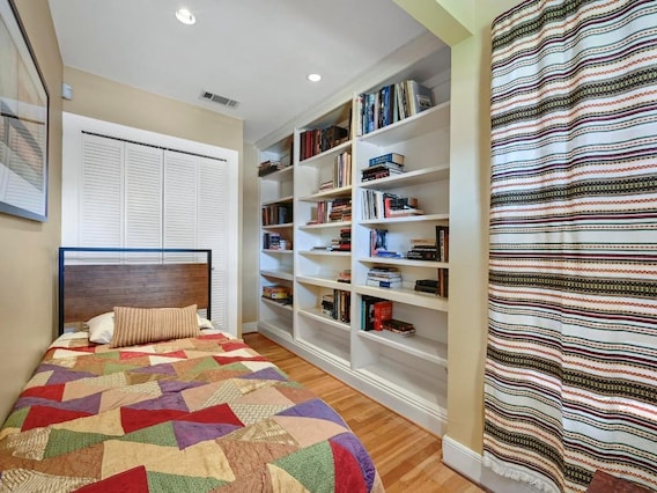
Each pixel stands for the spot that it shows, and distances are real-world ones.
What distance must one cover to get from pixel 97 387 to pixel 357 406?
1.56 m

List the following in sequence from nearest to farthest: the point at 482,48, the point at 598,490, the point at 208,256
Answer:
the point at 598,490 < the point at 482,48 < the point at 208,256

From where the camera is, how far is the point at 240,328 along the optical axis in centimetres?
304

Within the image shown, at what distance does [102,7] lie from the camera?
64.9 inches

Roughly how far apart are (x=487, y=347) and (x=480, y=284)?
29cm

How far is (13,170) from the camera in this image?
42.1 inches

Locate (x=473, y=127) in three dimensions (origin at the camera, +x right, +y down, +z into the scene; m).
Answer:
(0.70, -0.57, 1.47)

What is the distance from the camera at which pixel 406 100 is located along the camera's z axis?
207 cm

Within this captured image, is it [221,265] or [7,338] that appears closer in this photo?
[7,338]

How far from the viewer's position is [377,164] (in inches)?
89.1

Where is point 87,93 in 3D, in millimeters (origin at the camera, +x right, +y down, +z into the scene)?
(-1865, -1184, 2296)

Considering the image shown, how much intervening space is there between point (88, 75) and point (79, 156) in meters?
0.65

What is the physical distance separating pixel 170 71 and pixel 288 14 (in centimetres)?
112

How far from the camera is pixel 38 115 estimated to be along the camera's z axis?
1422 millimetres

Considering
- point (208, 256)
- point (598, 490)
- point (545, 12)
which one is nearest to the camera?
point (598, 490)

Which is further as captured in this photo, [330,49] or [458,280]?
[330,49]

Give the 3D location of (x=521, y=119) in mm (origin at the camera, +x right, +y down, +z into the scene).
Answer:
(786, -518, 1244)

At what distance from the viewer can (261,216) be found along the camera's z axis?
3.81 metres

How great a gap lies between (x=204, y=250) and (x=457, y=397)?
219 cm

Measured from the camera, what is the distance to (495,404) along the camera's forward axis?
1.31 m

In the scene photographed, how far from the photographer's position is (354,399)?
2210 mm

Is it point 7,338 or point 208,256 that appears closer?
point 7,338

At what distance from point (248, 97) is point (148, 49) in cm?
82
